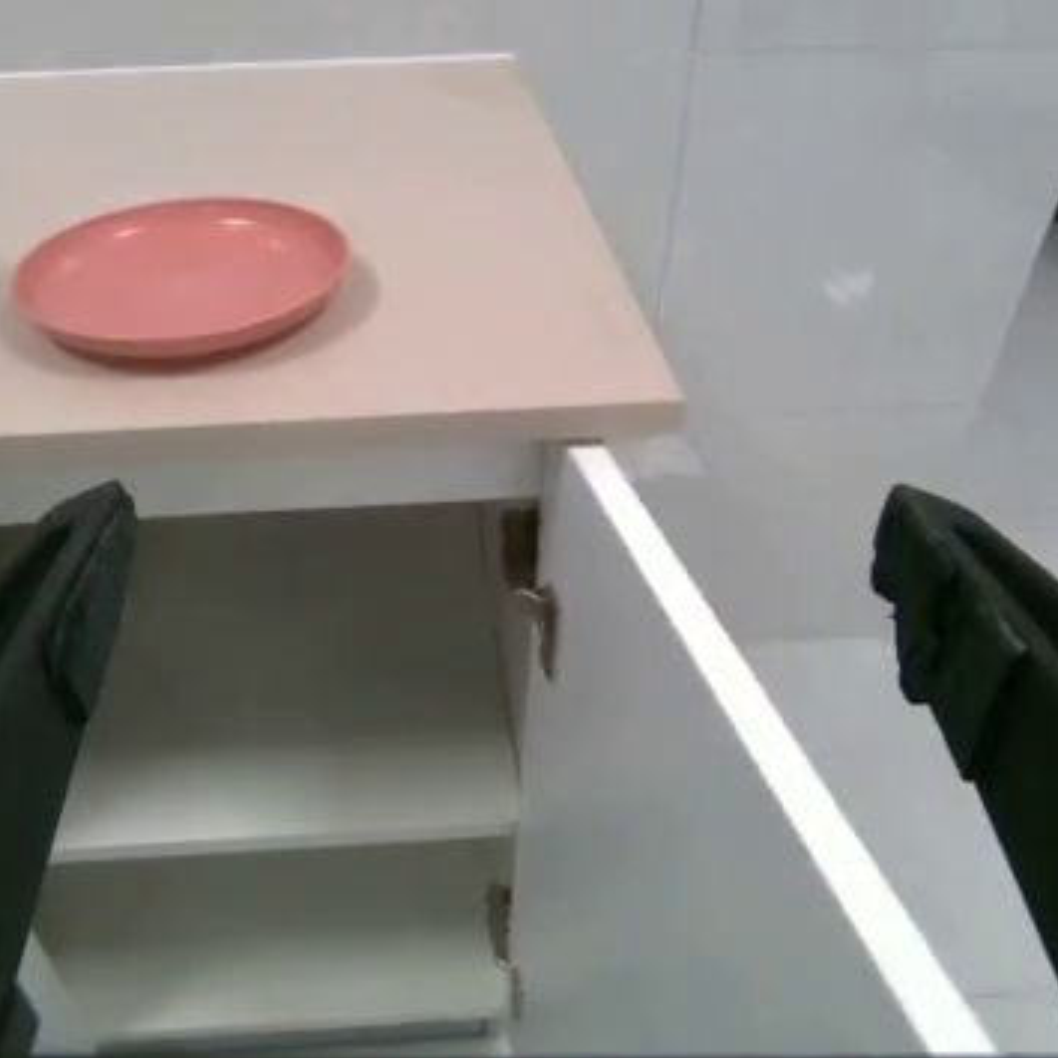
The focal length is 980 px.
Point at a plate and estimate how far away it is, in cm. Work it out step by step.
Pixel: (186, 279)
Endpoints: (12, 297), (345, 263)
Size in the image = sqrt((345 - 12)^2 + (297 - 263)^2) = 335 px
Real size: about 16.6 cm
Distance from the camera = focal length * real size / size in the image = 980 * 16.6 / 335 = 48.6 cm
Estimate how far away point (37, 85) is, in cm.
82.7
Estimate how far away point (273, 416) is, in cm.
41.4
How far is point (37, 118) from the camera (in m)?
0.759
